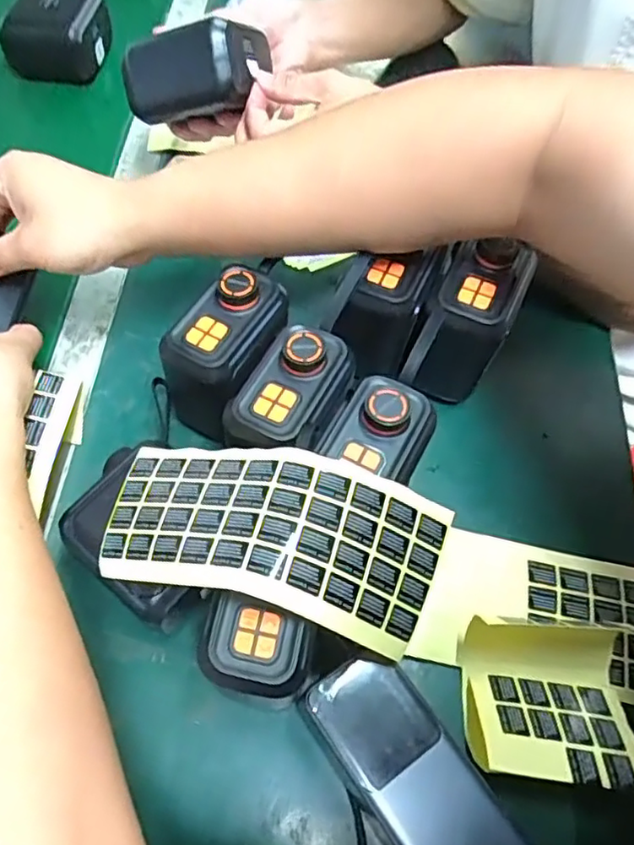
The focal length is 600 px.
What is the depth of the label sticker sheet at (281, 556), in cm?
31.7
